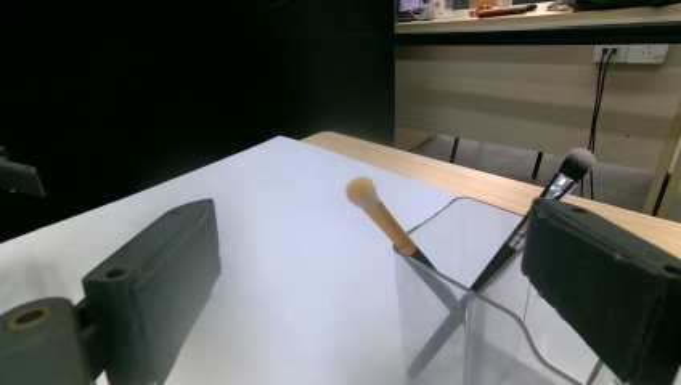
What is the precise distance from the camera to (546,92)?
1266mm

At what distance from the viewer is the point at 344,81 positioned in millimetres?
1184

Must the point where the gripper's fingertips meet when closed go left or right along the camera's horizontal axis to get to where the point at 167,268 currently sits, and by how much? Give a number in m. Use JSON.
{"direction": "left", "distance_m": 0.039}

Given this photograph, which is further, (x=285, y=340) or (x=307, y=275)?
(x=307, y=275)

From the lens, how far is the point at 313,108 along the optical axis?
3.606 ft

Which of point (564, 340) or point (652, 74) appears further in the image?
point (652, 74)

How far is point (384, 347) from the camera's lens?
9.04 inches

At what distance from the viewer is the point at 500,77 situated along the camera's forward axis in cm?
136.0

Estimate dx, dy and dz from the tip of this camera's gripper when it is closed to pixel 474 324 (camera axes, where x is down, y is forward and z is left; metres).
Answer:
(0.047, 0.027, -0.045)

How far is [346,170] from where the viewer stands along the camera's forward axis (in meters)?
0.469

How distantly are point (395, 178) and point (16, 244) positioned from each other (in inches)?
18.14

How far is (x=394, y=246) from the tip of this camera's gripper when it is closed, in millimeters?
57

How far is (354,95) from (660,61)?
0.908 m

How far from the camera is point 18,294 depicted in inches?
12.92

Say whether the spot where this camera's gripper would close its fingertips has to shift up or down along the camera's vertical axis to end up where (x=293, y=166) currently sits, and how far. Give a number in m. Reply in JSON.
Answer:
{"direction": "up", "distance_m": 0.044}

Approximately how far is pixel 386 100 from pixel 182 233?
139.2cm

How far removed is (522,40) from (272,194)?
0.838m

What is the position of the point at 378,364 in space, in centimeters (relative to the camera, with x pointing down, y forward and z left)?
(10.9, 21.9, -2.4)

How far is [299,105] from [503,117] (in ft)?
2.867

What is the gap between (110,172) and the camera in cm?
74.3

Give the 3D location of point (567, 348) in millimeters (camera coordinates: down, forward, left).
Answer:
(87, 192, -126)

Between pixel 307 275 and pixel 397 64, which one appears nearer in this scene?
pixel 307 275

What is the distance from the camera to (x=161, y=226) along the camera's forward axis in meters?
0.070

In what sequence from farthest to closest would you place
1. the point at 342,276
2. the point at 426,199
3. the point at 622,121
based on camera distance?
the point at 622,121, the point at 426,199, the point at 342,276

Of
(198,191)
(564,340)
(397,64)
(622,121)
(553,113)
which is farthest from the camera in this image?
(397,64)

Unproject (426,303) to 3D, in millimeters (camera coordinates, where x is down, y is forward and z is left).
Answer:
(51, 160, -40)

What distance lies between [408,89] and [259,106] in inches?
36.78
